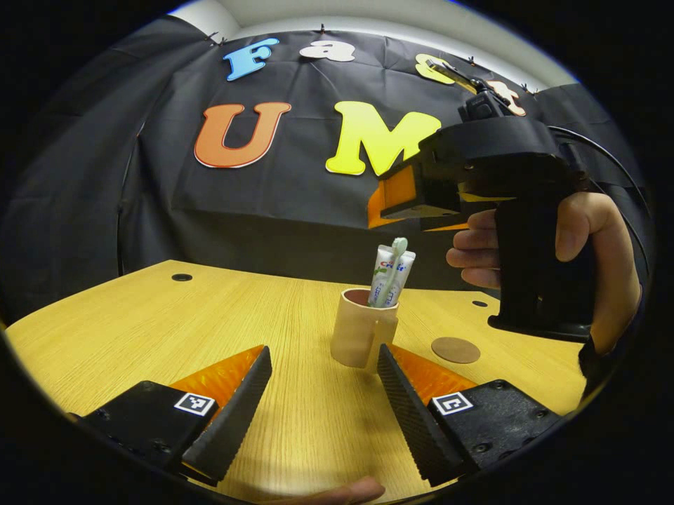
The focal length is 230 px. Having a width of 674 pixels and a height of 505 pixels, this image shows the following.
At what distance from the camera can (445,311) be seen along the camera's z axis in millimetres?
507

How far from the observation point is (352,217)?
0.633 meters

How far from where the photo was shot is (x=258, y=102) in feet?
1.795

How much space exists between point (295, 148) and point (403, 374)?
2.162ft

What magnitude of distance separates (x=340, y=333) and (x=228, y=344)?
16.0 centimetres

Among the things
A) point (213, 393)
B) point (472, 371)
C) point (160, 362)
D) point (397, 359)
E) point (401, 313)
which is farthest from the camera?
point (401, 313)

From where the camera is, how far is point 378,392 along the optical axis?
210mm

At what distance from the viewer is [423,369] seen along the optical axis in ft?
0.355

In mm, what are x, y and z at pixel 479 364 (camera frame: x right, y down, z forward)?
(232, 201, 265)

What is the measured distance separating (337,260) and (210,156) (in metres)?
0.538

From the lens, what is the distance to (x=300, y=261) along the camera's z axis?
2.098 feet

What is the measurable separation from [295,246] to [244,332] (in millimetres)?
359

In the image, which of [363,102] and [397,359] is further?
[363,102]

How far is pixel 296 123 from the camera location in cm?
57.5

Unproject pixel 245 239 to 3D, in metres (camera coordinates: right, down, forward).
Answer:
(-0.263, -0.044, 0.608)

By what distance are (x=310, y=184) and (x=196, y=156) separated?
38.8 centimetres

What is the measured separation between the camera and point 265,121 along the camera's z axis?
56.0cm

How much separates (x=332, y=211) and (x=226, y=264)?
36.2cm

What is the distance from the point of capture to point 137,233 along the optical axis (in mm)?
531

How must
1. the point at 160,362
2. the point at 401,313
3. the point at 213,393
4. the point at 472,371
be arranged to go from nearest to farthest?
1. the point at 213,393
2. the point at 160,362
3. the point at 472,371
4. the point at 401,313

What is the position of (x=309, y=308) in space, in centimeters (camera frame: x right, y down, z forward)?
(-5.5, 13.1, 44.2)

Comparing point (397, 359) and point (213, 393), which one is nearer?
point (213, 393)

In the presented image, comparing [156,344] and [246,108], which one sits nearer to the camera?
[156,344]
